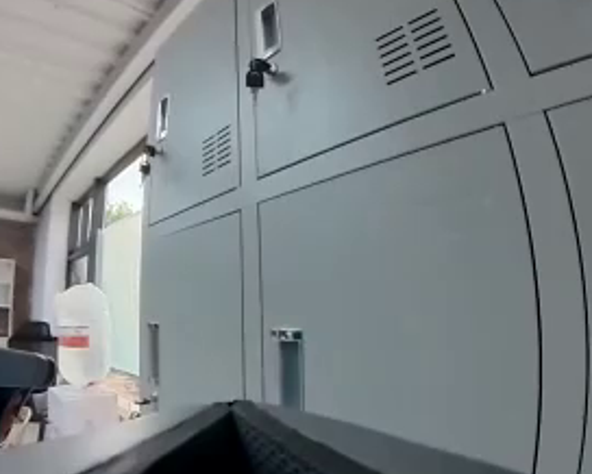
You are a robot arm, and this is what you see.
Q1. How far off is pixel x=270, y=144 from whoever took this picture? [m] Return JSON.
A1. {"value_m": 0.386}

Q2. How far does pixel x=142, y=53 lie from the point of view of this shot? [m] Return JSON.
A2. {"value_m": 1.635}

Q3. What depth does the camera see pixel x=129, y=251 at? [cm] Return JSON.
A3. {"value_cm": 239.6}

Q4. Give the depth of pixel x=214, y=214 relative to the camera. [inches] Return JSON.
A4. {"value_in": 17.4}

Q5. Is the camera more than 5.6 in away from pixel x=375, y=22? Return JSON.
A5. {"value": true}

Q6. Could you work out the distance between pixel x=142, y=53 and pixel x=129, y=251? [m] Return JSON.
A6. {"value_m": 1.499}

